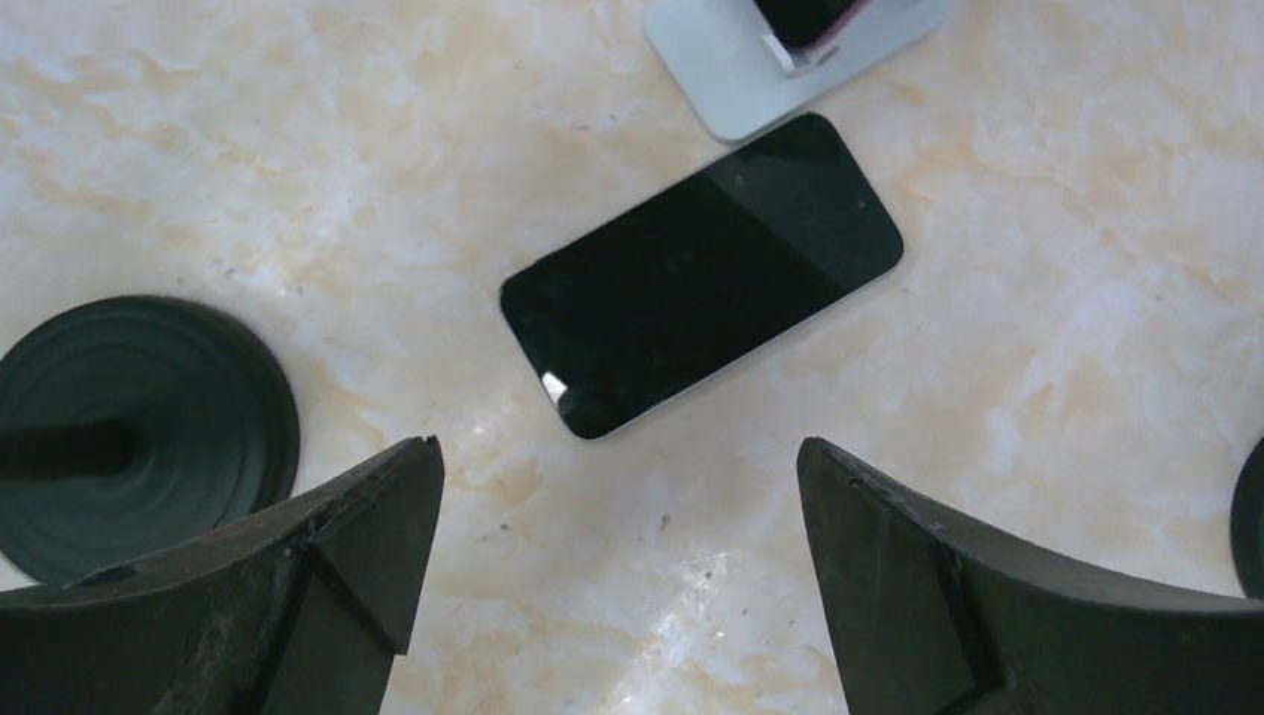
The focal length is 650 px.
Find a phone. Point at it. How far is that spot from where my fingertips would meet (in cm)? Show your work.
Where the fingertips would meet: pixel (615, 451), depth ≈ 14.9 cm
Phone: pixel (638, 309), depth ≈ 24.3 cm
Ahead = object depth − fingertip depth = 24.3 − 14.9 = 9.4 cm
Right of the fingertips ≈ 0.6 cm
Down from the fingertips ≈ -4.0 cm
Distance = √(ahead² + right² + down²) = √(9.4² + 0.6² + (-4.0)²) = 10.2 cm
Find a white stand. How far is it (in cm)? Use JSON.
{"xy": [749, 81], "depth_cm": 25.0}
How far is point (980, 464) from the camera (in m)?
0.25
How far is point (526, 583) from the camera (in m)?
0.24
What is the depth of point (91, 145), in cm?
25.1
